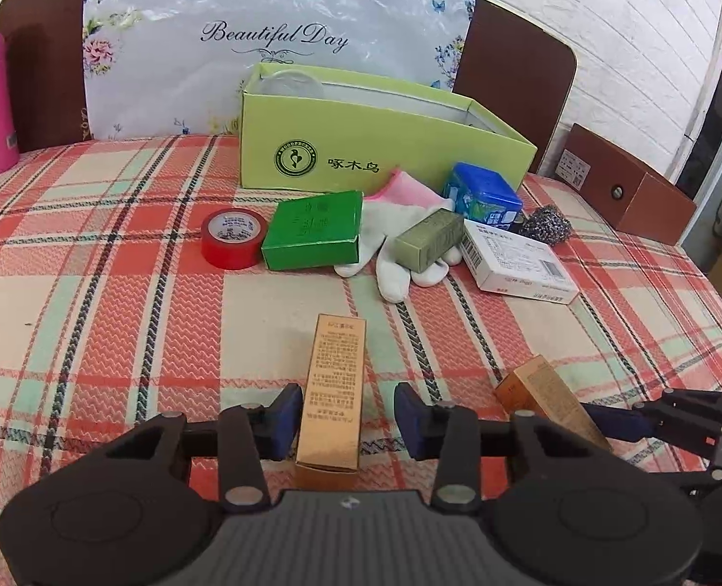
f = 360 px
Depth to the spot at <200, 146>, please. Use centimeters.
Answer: Its depth is about 34.9 cm.
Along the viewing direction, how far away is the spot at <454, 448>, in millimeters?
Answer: It's about 78 mm away.
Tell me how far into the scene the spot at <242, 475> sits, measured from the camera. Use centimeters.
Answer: Estimated at 6.3 cm.
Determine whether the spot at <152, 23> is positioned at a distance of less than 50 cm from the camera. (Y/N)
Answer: Y
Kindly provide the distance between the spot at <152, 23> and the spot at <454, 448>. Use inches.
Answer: Looks like 18.7 in.
